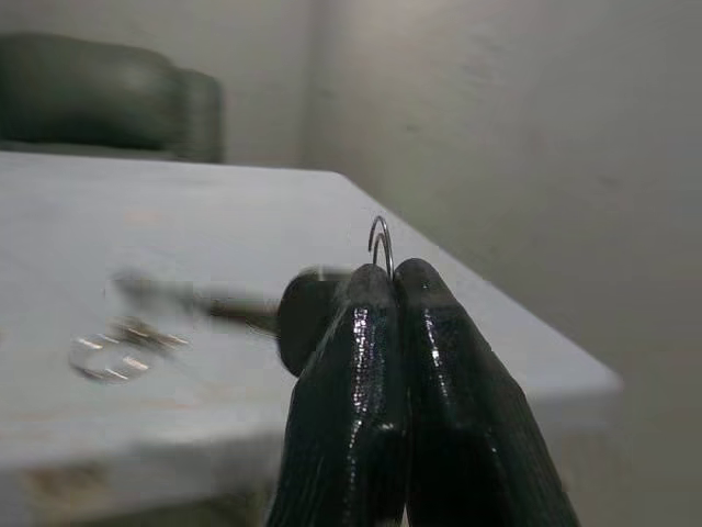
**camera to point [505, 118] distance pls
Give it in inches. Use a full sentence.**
The z-distance from the camera to point [505, 118] is 32.8in.

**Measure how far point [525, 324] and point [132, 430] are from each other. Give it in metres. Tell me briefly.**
Straight-line distance, point [525, 324] to point [132, 430]: 0.329m.

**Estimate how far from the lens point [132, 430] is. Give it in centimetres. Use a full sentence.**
The camera is separated from point [132, 430] by 23.2cm.

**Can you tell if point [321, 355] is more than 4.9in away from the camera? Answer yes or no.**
no

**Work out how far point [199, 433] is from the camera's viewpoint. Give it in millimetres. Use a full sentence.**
Along the camera's viewing axis, point [199, 433] is 236mm out.

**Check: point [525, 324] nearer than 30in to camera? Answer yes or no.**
yes

